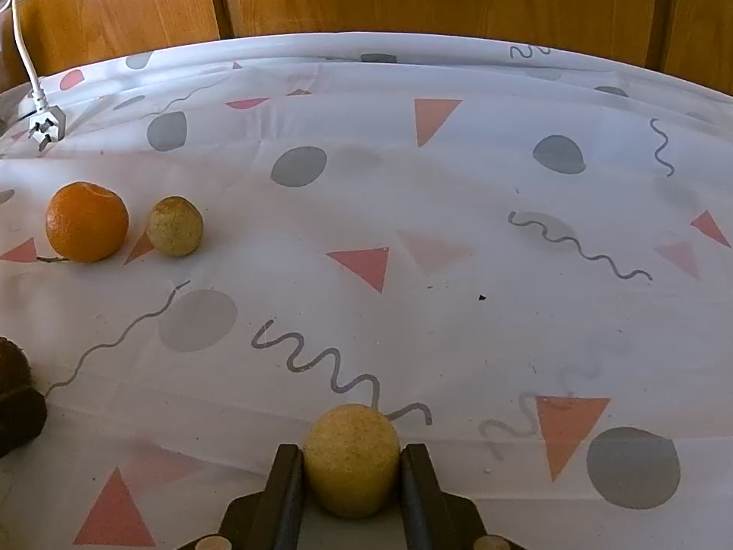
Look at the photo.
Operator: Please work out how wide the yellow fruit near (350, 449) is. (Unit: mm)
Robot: 23 millimeters
